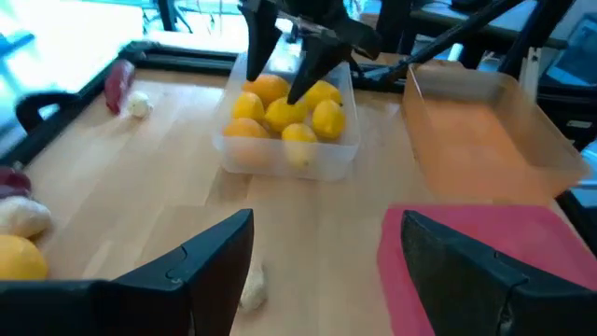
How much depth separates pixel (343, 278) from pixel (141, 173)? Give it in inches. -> 3.2
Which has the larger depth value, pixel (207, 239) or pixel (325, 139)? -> pixel (325, 139)
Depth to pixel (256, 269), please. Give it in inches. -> 11.3
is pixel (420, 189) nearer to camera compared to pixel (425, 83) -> Yes.
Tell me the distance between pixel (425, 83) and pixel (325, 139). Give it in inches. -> 9.8
